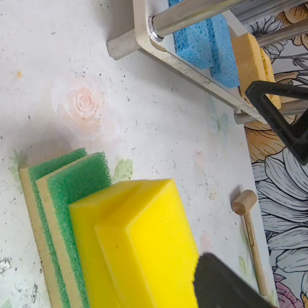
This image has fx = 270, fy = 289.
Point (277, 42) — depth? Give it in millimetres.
839 millimetres.
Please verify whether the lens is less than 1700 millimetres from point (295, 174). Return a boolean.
True
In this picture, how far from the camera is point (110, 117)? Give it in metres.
0.34 metres.
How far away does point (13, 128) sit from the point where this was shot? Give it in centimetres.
22 centimetres.
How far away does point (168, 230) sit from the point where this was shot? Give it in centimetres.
21 centimetres.
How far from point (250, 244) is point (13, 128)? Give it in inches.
22 inches.
